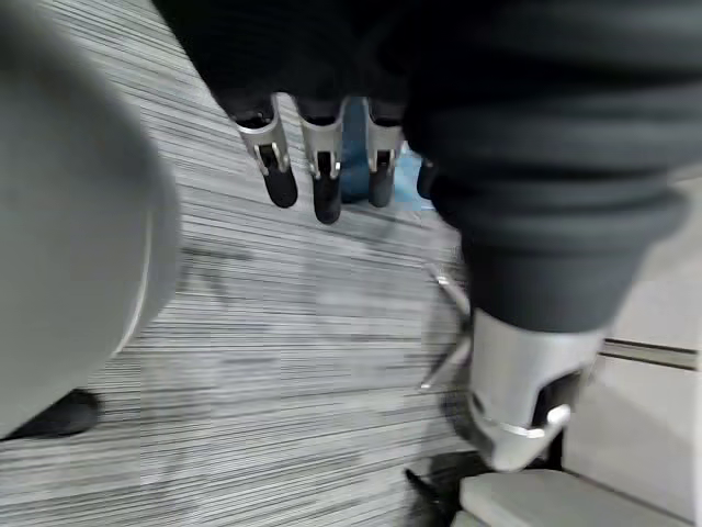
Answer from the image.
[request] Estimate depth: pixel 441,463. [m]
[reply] 0.87 meters.
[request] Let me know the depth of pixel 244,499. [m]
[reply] 0.60 meters.
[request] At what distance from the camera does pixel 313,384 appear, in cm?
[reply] 67 centimeters.
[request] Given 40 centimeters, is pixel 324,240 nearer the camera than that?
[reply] Nope.
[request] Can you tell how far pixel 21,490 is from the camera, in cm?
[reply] 44 centimeters.
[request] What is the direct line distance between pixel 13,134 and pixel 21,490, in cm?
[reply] 60 centimeters.
